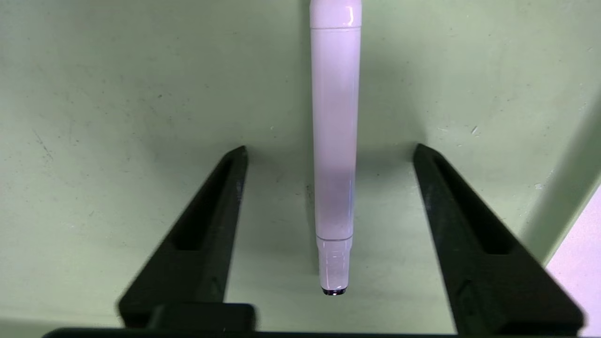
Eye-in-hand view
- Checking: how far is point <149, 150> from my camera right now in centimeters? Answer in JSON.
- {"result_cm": 12.5}
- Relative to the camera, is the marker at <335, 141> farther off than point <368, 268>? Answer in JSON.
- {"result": false}
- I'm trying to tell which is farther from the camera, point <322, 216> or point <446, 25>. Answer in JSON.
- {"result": "point <322, 216>"}
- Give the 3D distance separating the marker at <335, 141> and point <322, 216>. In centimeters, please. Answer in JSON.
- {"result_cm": 3.2}
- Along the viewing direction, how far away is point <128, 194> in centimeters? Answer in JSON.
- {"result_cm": 13.6}
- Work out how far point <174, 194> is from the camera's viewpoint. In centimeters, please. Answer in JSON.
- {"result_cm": 13.5}
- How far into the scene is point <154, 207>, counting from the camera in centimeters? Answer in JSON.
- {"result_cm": 13.9}
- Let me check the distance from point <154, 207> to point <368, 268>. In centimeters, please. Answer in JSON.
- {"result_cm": 10.7}
